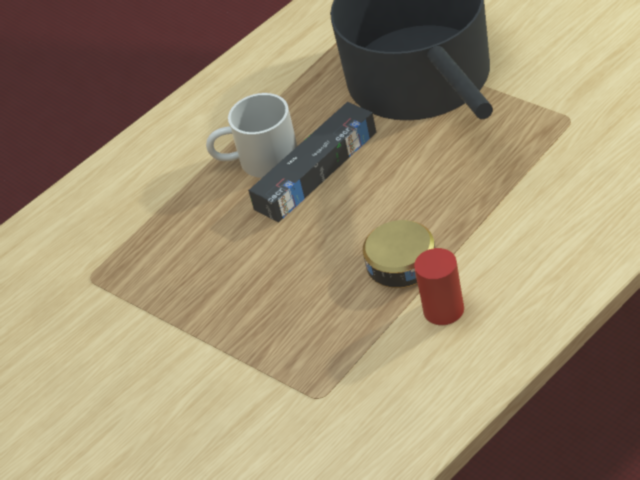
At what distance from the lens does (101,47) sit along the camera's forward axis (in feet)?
11.205

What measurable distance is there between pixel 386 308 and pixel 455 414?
17.9 centimetres

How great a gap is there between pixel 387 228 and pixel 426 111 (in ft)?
0.768

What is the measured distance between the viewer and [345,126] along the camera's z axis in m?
2.018

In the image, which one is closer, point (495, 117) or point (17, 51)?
point (495, 117)

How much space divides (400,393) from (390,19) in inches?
25.02

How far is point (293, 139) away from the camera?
2.024m

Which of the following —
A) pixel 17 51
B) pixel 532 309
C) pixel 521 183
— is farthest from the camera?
pixel 17 51

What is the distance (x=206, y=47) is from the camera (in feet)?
10.994

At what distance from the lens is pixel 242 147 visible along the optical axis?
6.582 ft

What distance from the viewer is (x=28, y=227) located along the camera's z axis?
6.713ft

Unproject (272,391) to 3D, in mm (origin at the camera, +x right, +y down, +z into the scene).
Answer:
(-53, 170, 1783)

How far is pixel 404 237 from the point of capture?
1.865 m

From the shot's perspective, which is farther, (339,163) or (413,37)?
(413,37)

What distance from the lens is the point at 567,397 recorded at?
2544 millimetres

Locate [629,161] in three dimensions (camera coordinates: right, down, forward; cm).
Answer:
(37.9, -9.6, 193.9)

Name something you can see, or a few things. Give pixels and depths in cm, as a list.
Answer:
- mug (257, 133): 197.7 cm
- cylinder (439, 286): 176.0 cm

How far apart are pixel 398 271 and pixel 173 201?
0.352m
